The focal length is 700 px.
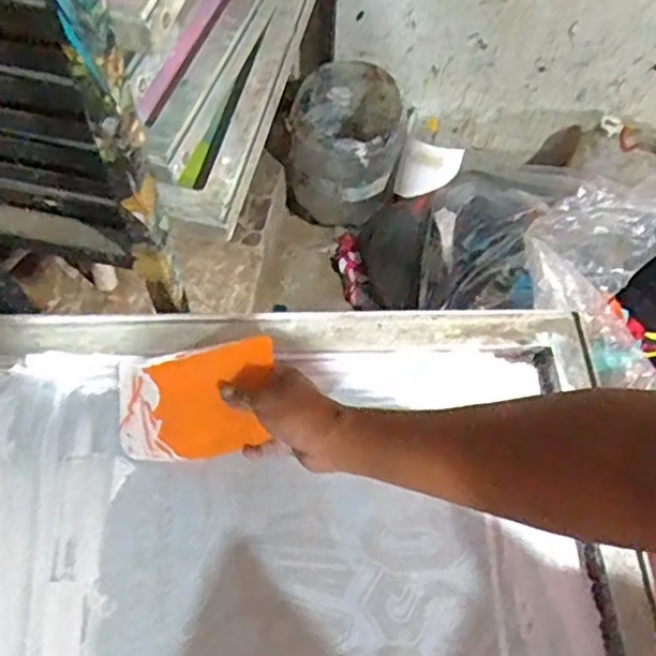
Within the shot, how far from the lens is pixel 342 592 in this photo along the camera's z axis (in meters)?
0.57

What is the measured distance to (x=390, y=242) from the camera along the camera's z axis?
1400 millimetres

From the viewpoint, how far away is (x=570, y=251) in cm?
110.8

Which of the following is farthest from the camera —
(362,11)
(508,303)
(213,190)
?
(362,11)

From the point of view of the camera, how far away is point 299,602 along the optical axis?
56.8 centimetres

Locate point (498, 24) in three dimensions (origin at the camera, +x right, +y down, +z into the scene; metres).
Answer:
(0.322, -0.573, 1.315)

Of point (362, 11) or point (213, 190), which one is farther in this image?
point (362, 11)

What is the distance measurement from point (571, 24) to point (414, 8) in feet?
0.96

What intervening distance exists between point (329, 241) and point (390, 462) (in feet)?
3.65

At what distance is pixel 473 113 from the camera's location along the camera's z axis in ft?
4.98

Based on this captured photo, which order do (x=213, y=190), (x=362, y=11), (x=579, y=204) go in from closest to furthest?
(x=213, y=190)
(x=579, y=204)
(x=362, y=11)

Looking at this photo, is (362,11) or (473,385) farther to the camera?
(362,11)

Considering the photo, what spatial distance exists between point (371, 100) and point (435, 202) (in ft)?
0.94

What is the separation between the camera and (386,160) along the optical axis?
1407 mm

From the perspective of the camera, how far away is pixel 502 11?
4.232ft

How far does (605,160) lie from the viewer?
1.41 m

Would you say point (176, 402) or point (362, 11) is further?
point (362, 11)

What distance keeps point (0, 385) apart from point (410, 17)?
1.08 metres

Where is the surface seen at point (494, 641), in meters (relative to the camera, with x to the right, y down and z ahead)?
(0.137, 0.257, 0.575)

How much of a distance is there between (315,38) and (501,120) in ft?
1.44

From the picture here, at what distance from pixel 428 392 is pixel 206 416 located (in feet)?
0.68

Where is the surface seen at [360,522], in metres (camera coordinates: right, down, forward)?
(0.028, 0.165, 0.595)

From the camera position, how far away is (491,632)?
577 millimetres
